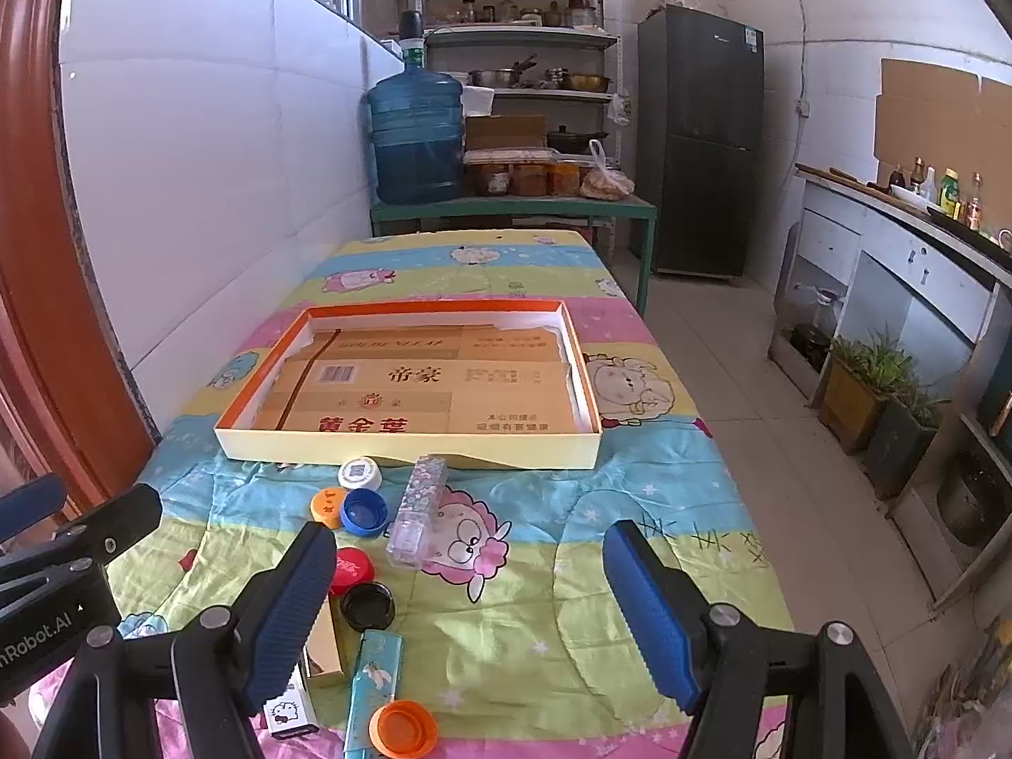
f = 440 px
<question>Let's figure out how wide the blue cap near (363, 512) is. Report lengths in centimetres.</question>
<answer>around 3.1 cm</answer>
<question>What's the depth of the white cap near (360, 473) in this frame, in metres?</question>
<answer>around 0.298 m</answer>
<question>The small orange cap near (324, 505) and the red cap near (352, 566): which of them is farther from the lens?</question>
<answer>the small orange cap</answer>
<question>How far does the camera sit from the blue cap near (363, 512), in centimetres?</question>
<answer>around 27.2 cm</answer>
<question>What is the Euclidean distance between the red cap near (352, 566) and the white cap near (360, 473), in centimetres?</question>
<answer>around 7.7 cm</answer>
